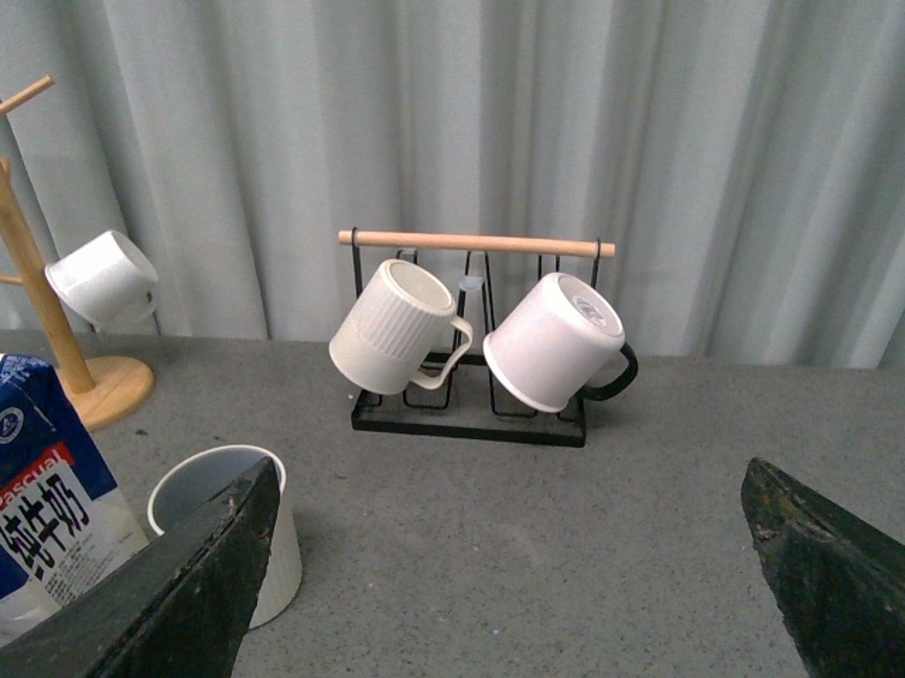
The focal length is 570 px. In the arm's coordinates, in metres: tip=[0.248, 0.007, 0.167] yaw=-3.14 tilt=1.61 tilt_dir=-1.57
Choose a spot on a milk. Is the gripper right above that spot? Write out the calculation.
Milk: pixel (50, 500)
Spot straight below the gripper: below the image
Gap right in the image ≈ -0.216 m
Gap up in the image ≈ 0.133 m
Image right, in the arm's axes = (cos(yaw), sin(yaw)) = (cos(-3.14), sin(-3.14)) = (-1.000, -0.002)
Image up, in the arm's axes = (-sin(yaw), cos(yaw)) = (0.002, -1.000)
Move = gap right * image right + gap up * image up = -0.216 * (-1.000, -0.002) + 0.133 * (0.002, -1.000) = (0.216, -0.133) m
Goal = tip + move = (0.248, 0.007) + (0.216, -0.133) = (0.464, -0.126) m
Distance to move = sqrt(0.216^2 + (-0.133)^2) = 0.254 m
Lined up (within 0.02 m)? 0.254 >= 0.02, so no
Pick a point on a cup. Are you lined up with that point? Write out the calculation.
Cup: pixel (279, 569)
Spot straight below the gripper: below the image
Gap right in the image ≈ -0.129 m
Gap up in the image ≈ 0.176 m
Image right, in the arm's axes = (cos(yaw), sin(yaw)) = (cos(-3.14), sin(-3.14)) = (-1.000, -0.002)
Image up, in the arm's axes = (-sin(yaw), cos(yaw)) = (0.002, -1.000)
Move = gap right * image right + gap up * image up = -0.129 * (-1.000, -0.002) + 0.176 * (0.002, -1.000) = (0.129, -0.176) m
Goal = tip + move = (0.248, 0.007) + (0.129, -0.176) = (0.377, -0.169) m
Distance to move = sqrt(0.129^2 + (-0.176)^2) = 0.218 m
Lined up (within 0.02 m)? 0.218 >= 0.02, so no
